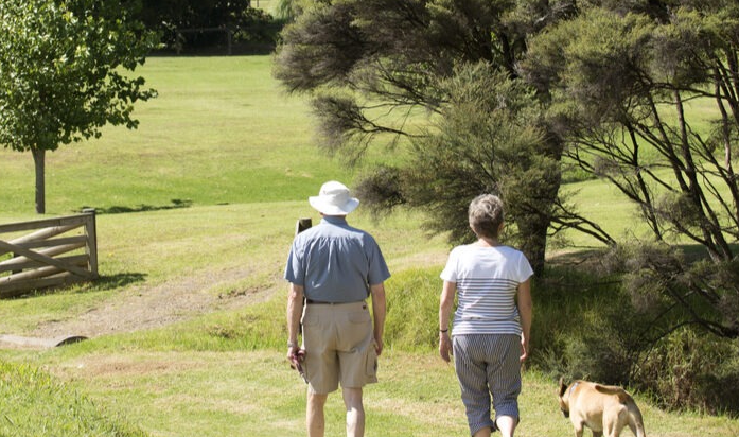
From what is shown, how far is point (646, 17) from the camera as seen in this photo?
16.8 m

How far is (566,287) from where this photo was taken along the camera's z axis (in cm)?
1984

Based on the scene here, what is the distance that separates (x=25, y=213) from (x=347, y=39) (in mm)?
11013

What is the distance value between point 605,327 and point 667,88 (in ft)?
12.0

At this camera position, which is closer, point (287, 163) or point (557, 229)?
point (557, 229)

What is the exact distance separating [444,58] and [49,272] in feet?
27.9

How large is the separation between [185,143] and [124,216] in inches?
464

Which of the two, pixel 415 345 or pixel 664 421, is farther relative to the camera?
pixel 415 345

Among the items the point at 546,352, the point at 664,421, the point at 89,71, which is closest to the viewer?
the point at 664,421

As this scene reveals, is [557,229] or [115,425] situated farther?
[557,229]

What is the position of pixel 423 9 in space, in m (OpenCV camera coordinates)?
(0.98, -3.80, 21.76)

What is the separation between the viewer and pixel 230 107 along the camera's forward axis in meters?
50.0

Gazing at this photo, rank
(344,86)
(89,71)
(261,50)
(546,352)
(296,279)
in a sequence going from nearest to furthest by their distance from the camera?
1. (296,279)
2. (546,352)
3. (344,86)
4. (89,71)
5. (261,50)

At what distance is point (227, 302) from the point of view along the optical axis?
20898 millimetres

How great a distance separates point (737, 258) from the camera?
1815cm

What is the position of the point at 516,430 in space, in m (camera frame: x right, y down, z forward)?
(1.63, 2.34, 13.51)

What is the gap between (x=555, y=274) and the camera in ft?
68.1

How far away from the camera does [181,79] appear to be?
6016 centimetres

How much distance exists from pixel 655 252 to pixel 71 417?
11130 millimetres

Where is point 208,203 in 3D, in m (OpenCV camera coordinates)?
(-4.59, -0.43, 33.90)

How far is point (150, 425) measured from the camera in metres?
11.9

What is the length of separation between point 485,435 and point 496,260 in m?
1.26

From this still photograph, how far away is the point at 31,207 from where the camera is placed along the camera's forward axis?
104ft
